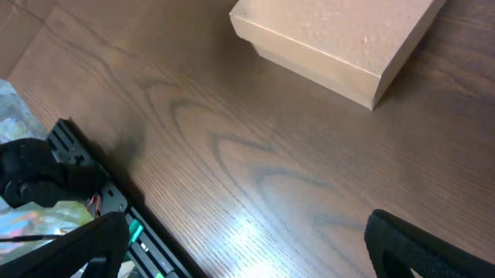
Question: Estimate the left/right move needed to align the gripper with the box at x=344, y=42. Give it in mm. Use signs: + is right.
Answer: 96

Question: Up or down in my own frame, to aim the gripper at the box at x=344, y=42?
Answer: up

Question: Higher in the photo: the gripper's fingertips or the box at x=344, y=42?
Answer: the box at x=344, y=42

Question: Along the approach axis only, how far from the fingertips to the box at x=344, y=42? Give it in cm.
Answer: 19.1

